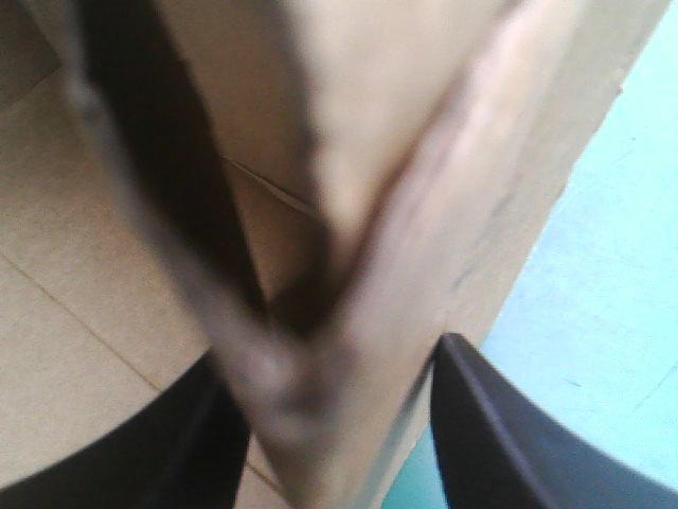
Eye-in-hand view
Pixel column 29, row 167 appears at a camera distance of 268 mm.
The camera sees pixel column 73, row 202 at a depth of 255 mm.
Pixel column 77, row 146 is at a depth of 271 mm.
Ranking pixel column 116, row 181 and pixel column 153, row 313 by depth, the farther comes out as pixel column 116, row 181.
